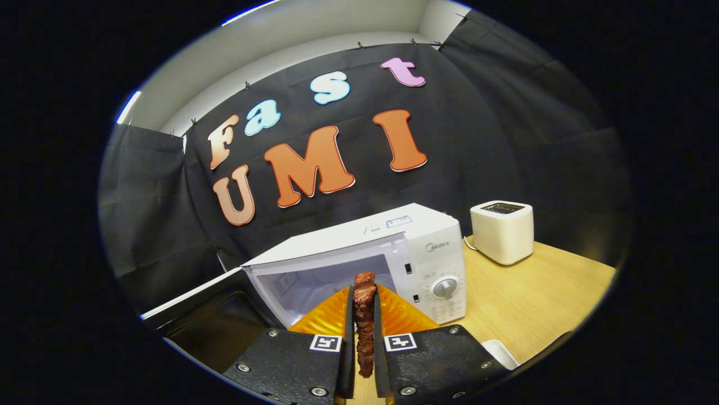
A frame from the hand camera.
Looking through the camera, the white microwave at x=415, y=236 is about 23.8 cm away.
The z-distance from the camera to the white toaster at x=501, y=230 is 35.4 cm.
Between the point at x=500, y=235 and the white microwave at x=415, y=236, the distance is 31.8 cm.
